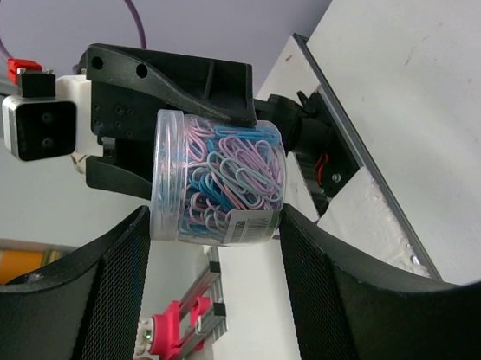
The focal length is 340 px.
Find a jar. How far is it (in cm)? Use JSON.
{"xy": [219, 174], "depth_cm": 12.9}
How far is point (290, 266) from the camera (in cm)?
11.9
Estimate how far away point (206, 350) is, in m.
0.864
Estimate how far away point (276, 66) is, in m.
0.783
